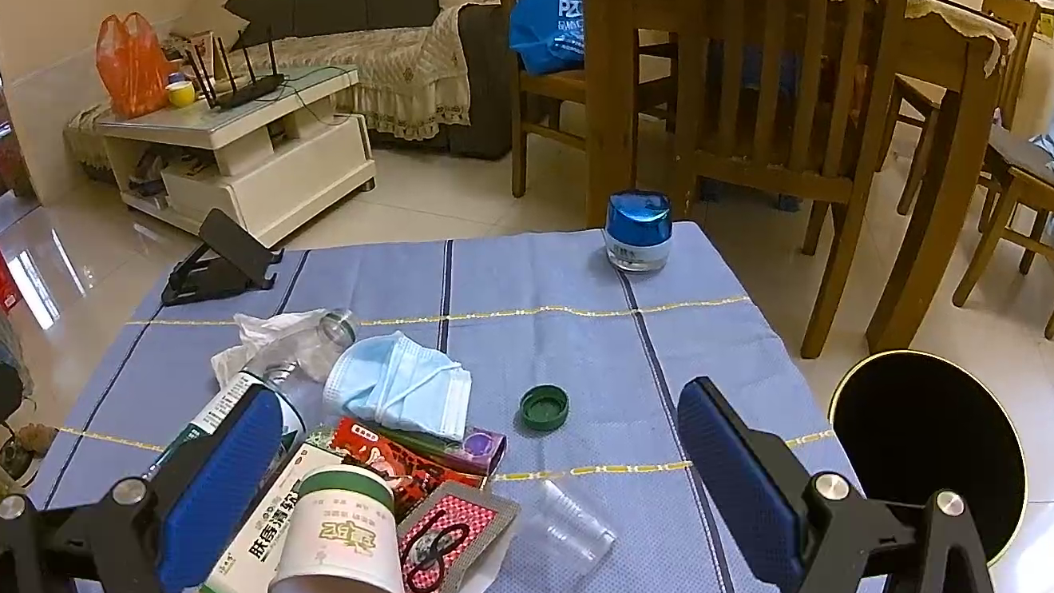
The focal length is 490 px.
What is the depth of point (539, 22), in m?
1.26
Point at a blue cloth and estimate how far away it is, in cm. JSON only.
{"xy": [593, 337], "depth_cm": 38.2}
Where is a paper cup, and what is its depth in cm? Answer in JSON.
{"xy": [340, 545], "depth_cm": 16.8}
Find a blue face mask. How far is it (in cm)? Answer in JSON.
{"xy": [401, 383], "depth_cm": 30.9}
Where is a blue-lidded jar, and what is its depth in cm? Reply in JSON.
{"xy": [636, 229], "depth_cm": 42.7}
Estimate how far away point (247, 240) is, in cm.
50.7
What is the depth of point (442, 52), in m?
1.66
